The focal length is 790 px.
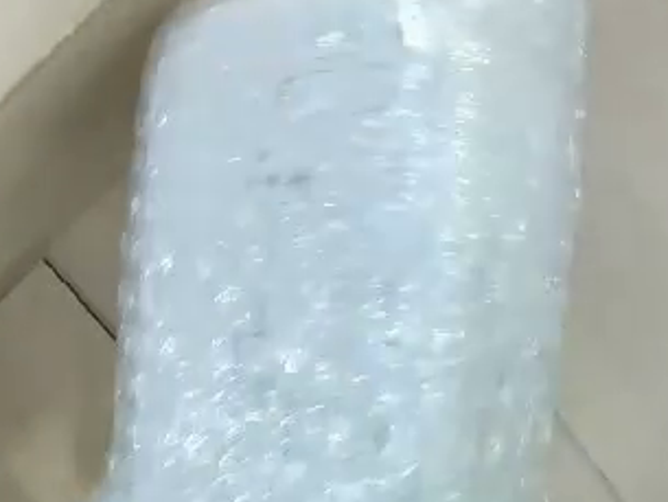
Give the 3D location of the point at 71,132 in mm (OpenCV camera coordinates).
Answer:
(-64, -30, 186)

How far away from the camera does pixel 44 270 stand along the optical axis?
0.248m

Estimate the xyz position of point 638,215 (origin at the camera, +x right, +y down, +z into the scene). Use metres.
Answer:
(0.100, -0.013, 0.248)

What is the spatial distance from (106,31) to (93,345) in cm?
12.4

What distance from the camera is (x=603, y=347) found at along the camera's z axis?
0.817 ft

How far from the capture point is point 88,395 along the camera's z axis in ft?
0.818

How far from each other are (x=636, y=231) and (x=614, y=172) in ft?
0.067

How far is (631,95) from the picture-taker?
0.810ft

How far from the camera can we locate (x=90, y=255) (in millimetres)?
249

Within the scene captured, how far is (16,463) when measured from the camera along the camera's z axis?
0.251 metres

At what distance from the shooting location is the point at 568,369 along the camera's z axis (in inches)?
9.80

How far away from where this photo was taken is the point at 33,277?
0.249 metres

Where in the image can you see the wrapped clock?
[347, 340]
